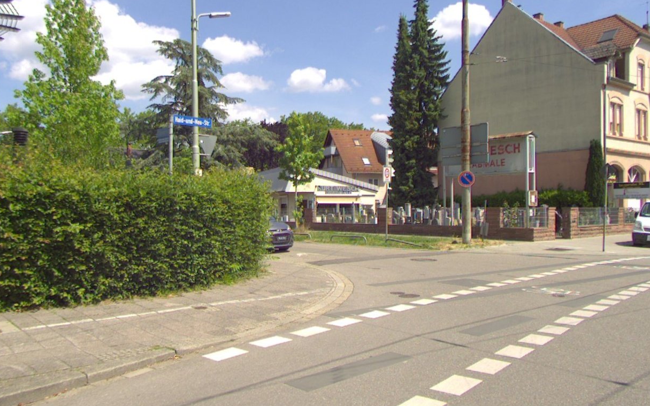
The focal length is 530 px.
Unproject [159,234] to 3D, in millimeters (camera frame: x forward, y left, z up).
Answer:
(8401, 2698, -489)

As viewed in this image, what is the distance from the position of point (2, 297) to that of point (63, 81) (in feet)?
43.5

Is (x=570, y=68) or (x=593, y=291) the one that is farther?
(x=570, y=68)

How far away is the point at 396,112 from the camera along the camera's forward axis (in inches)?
1772

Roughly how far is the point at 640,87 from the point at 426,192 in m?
15.8

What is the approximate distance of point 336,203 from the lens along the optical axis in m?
37.9

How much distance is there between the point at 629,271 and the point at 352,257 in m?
6.65

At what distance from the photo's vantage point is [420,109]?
149 feet

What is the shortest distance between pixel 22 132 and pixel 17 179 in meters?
14.8

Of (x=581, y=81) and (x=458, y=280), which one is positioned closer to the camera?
(x=458, y=280)

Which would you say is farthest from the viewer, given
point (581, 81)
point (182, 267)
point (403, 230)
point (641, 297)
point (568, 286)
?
point (581, 81)

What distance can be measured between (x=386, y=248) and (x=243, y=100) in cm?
6309

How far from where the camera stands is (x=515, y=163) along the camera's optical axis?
83.3ft

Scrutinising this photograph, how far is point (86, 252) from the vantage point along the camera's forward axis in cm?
733

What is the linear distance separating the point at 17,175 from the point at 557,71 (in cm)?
3823

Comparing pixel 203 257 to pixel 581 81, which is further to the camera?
pixel 581 81

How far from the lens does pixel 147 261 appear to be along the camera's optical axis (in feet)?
26.9

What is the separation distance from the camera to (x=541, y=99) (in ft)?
129

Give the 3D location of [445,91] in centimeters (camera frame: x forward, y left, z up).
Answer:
(4500, -959, 875)

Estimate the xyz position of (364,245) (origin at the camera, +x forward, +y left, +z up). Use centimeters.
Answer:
(2112, -147, -160)

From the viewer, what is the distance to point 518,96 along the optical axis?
4054 cm

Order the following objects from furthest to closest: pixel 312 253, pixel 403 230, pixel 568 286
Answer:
pixel 403 230 → pixel 312 253 → pixel 568 286

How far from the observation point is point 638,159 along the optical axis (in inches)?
1556
